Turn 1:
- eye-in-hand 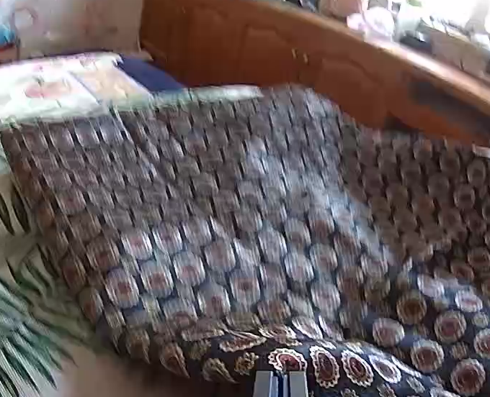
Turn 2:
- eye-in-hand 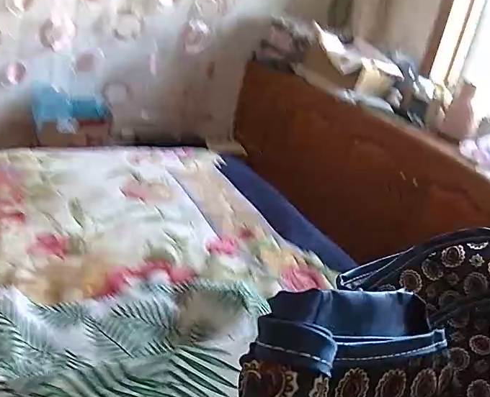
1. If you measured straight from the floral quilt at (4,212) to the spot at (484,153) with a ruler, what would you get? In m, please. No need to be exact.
about 1.4 m
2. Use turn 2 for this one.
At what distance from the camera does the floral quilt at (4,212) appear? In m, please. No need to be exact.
about 0.9 m
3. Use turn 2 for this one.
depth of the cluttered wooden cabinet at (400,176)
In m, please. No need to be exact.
about 1.4 m
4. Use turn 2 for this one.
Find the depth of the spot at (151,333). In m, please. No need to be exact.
about 0.6 m
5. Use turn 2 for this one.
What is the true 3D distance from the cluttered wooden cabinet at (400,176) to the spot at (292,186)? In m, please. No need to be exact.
about 0.6 m
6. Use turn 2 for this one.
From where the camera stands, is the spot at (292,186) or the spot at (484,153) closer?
the spot at (484,153)
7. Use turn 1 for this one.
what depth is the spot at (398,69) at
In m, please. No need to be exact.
about 1.3 m
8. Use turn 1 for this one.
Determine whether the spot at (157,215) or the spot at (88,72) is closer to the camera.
the spot at (157,215)
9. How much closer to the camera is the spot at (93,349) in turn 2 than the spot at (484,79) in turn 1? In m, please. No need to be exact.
0.8 m
